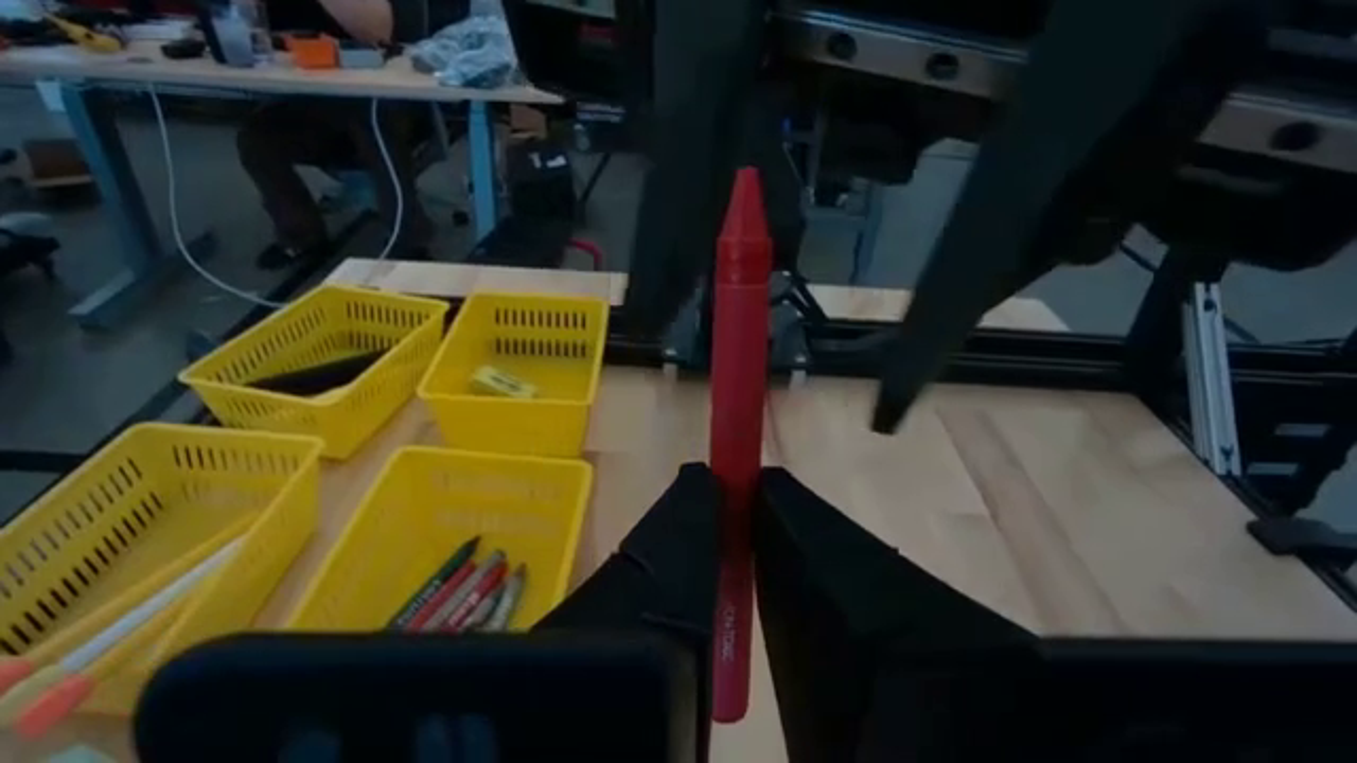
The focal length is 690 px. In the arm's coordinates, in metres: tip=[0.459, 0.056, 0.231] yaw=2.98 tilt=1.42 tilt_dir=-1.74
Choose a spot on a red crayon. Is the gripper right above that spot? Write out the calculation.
Red crayon: at (734, 424)
Spot straight below the gripper: (746, 507)
Offset right in the image ≈ -0.003 m
Offset up in the image ≈ -0.001 m
Image right, in the arm's axes = (cos(yaw), sin(yaw)) = (cos(2.98), sin(2.98)) = (-0.987, 0.161)
Image up, in the arm's axes = (-sin(yaw), cos(yaw)) = (-0.161, -0.987)
Move = offset right × image right + offset up × image up = -0.003 × (-0.987, 0.161) + (-0.001) × (-0.161, -0.987) = (0.003, 0.001) m
Goal = tip + move = (0.459, 0.056) + (0.003, 0.001) = (0.462, 0.057) m
Distance to move = √(0.003² + 0.001²) = 0.003 m
Lined up (within 0.02 m)? 0.003 < 0.02, so yes
